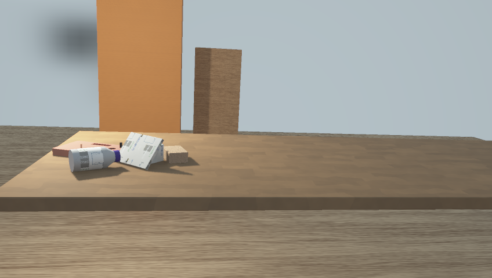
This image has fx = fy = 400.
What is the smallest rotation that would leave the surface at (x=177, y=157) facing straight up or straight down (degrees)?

90 degrees

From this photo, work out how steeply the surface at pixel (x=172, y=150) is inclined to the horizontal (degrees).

2 degrees

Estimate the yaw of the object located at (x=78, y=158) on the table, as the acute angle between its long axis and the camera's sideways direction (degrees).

36 degrees

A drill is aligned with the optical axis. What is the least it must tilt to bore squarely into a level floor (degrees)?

78 degrees

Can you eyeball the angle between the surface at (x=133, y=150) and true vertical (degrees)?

40 degrees

